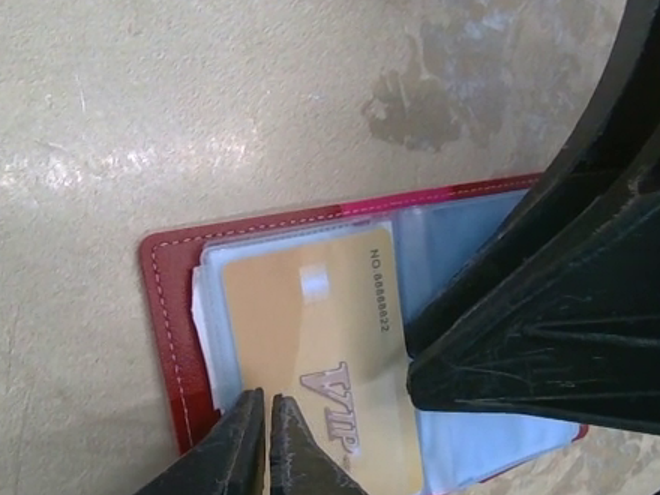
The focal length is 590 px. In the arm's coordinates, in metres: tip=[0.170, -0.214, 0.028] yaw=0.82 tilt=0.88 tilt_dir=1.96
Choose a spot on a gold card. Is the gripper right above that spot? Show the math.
Gold card: pixel (314, 308)
Going straight down, the gripper lands at: (242, 393)
Error right in the image ≈ 0.021 m
Error up in the image ≈ 0.023 m
Image right, in the arm's axes = (cos(yaw), sin(yaw)) = (cos(0.82), sin(0.82)) = (0.682, 0.731)
Image up, in the arm's axes = (-sin(yaw), cos(yaw)) = (-0.731, 0.682)
Move = error right × image right + error up × image up = 0.021 × (0.682, 0.731) + 0.023 × (-0.731, 0.682) = (-0.002, 0.031) m
Target = tip + move = (0.170, -0.214) + (-0.002, 0.031) = (0.168, -0.183) m
Distance to move = √((-0.002)² + 0.031²) = 0.031 m
Lined up (within 0.02 m)? 0.031 ≥ 0.02, so no
